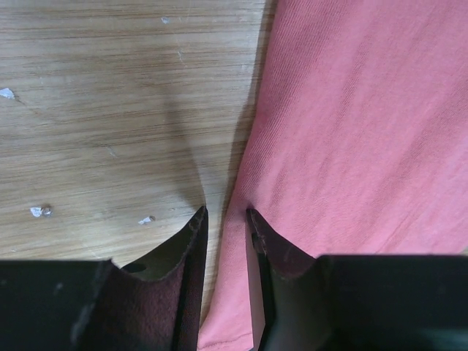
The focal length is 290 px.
Q: Judging by the photo, are the gripper fingertips left of the small white paper scrap seen at x=36, y=211 or right of it?
A: right
Q: To line up with the cloth seen at x=355, y=164, does the gripper go right or left?
A: right
Q: Moving 10 millimetres along the pointing direction, do the gripper's fingertips undershoot the cloth seen at x=355, y=164? Write 1 for yes and 0 for no.
A: 1
